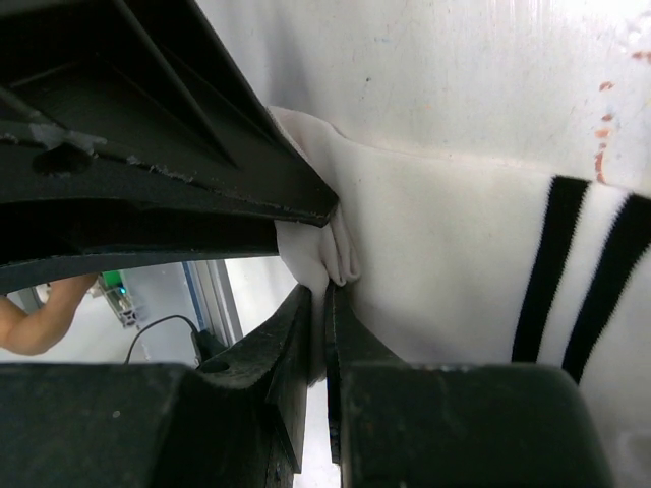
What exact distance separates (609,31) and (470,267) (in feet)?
0.192

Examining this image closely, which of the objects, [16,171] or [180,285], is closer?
[16,171]

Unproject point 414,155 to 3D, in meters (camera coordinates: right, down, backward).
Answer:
(0.022, -0.024, -0.110)

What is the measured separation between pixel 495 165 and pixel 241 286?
18.8 cm

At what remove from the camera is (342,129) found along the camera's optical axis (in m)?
0.130

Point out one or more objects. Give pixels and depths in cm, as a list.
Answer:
- white sock (448,255): 11.1 cm

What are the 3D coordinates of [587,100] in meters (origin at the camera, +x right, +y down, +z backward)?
(0.047, -0.026, -0.073)

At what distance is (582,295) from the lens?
0.084m

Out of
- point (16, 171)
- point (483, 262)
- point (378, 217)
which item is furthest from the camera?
point (378, 217)

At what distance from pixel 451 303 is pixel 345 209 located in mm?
49

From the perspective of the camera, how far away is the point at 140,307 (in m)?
0.630

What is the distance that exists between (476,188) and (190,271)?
27.5 cm

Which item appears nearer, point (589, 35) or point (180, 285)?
point (589, 35)

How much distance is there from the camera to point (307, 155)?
0.469 feet

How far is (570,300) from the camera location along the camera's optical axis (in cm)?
8.6

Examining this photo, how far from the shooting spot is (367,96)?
0.117m

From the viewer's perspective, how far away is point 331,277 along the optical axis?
14.4 centimetres

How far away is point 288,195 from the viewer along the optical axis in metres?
0.115
